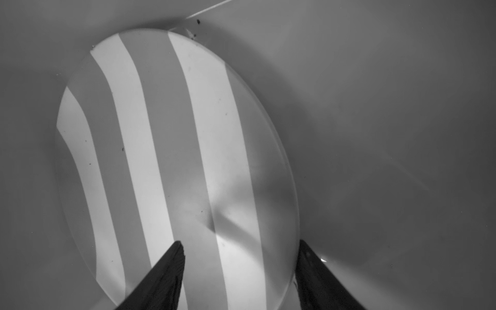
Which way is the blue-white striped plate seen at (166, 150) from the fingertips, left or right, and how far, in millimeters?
43 mm to the left
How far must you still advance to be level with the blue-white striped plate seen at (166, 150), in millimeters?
37 mm
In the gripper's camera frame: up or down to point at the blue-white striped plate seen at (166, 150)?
Up
